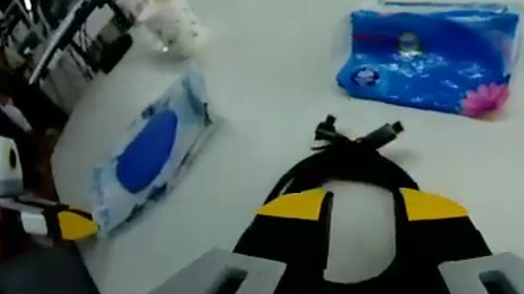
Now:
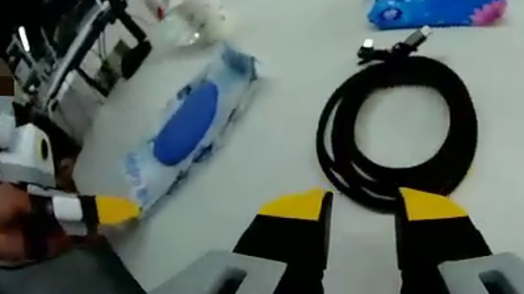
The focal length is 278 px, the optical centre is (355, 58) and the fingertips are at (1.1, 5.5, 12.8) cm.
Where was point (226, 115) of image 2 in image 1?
[180, 158]
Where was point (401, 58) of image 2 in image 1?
[363, 152]
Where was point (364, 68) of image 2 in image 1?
[320, 152]
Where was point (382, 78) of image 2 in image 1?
[340, 169]
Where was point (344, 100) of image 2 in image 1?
[295, 181]
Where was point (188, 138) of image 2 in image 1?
[147, 167]
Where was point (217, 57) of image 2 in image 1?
[179, 82]
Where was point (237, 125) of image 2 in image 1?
[191, 167]
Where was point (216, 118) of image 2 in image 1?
[173, 153]
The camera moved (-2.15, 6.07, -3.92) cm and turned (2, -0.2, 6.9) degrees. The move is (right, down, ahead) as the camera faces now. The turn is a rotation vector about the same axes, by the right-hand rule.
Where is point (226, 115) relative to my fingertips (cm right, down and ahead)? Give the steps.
Same point in image 1: (180, 158)
Lens distortion: too large to triangulate
Depth ≈ 23.1 cm
Right of the camera ≈ -11.7 cm
Down from the camera ≈ 5.2 cm
From the fingertips = (right, down, depth) - fingertips = (-11.7, 5.2, 23.1) - (1.1, 5.5, 12.8) = (-12.8, -0.3, 10.3) cm
Would closing now pinch that exact spot? no
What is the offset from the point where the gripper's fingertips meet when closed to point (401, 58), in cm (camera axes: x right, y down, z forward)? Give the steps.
Same point in image 1: (363, 152)
Lens distortion: small
With the camera's turn undone = (363, 152) rotated by (-2, 0.2, -6.9) degrees = (376, 161)
Parallax in y = 161 - 58 = 103 px
Pixels from centre = 161 - 58 = 103 px
Depth = (focal length × move down - pixels from centre × move ahead) / parallax = (278 × 6.07 - 103 × (-3.92)) / 103 = (1687.46 - (-403.76)) / 103 = 2091.22 / 103 = 20.3 cm
Right of the camera = (x - centre x) × depth / focal length = (401 - 355) × 20.3 / 278 = 3.4 cm
Down from the camera = (y - centre y) × depth / focal length = (58 - 58) × 20.3 / 278 = 0.0 cm
From the fingertips = (right, down, depth) - fingertips = (3.4, 0.0, 20.3) - (1.1, 5.5, 12.8) = (2.3, -5.5, 7.5) cm
Would closing now pinch that exact spot? no
